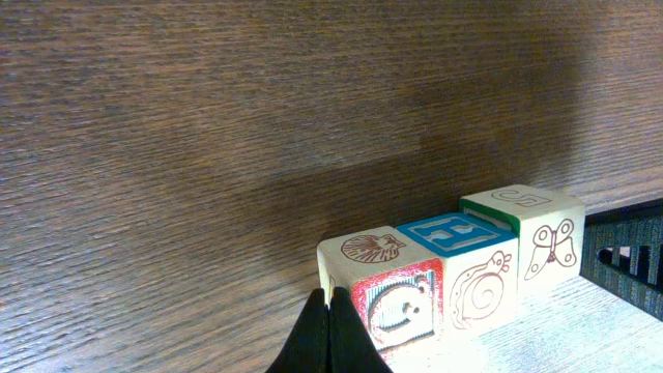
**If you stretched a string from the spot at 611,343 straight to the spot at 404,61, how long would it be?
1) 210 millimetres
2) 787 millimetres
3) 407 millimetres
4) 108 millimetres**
1

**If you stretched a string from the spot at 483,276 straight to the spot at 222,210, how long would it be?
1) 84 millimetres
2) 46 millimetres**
1

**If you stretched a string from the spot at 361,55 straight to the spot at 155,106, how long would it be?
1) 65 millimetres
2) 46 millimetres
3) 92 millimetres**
1

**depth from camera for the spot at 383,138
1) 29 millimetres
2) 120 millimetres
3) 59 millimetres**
2

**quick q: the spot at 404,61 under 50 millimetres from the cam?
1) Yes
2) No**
2

